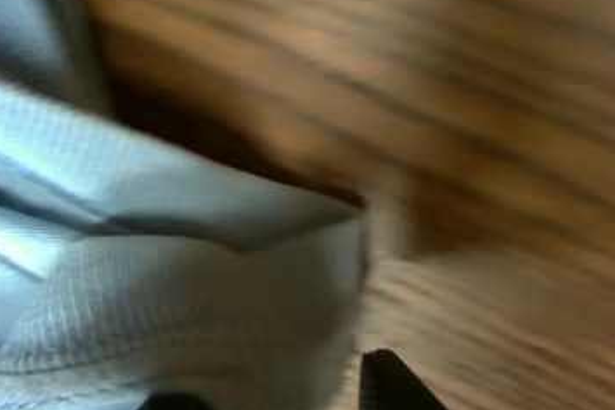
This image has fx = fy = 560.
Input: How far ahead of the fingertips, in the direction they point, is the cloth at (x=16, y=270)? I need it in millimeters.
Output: 32 millimeters.
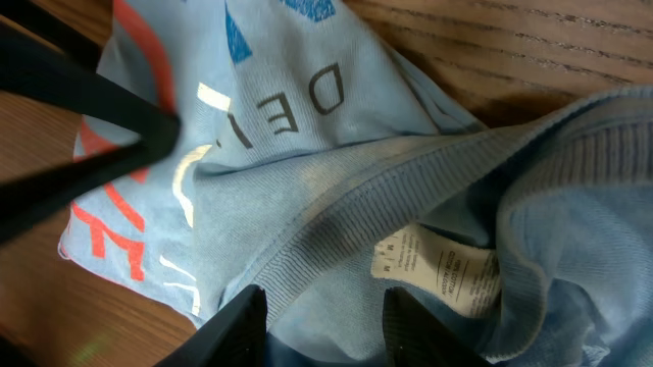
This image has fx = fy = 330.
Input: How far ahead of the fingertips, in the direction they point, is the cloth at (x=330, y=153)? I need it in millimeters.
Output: 32 millimeters.
